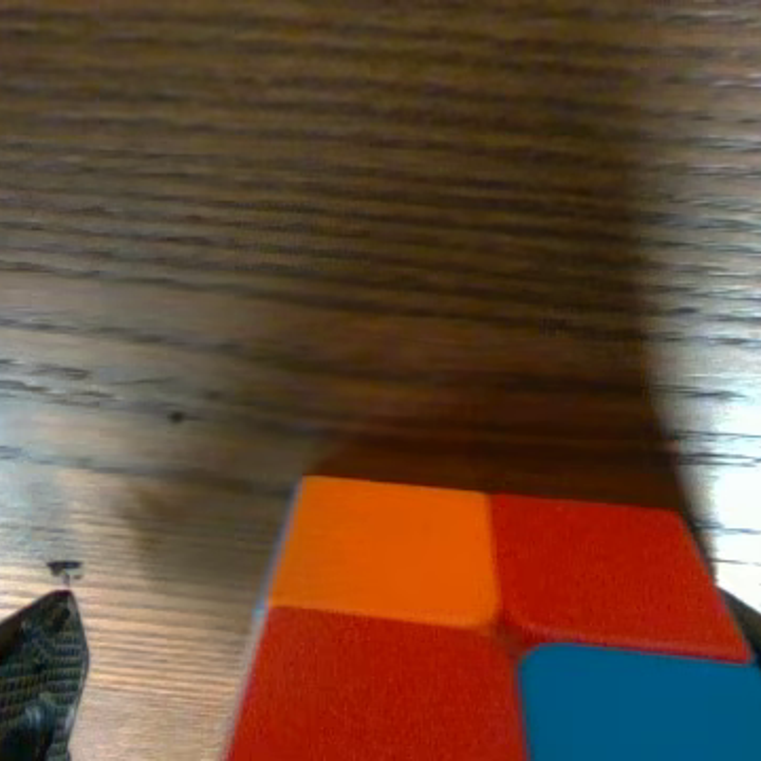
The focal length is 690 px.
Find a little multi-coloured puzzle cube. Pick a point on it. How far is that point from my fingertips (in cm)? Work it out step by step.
Where the fingertips would meet: pixel (362, 629), depth ≈ 9.5 cm
Little multi-coloured puzzle cube: pixel (499, 626), depth ≈ 6.9 cm
Ahead = object depth - fingertip depth = 6.9 - 9.5 = -2.6 cm
Right of the fingertips ≈ 1.4 cm
Down from the fingertips ≈ -1.0 cm
Total distance = sqrt(ahead^2 + right^2 + down^2) = sqrt((-2.6)^2 + 1.4^2 + (-1.0)^2) = 3.1 cm
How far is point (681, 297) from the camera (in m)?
0.078
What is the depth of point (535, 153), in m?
0.073
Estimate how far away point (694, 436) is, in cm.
8.6
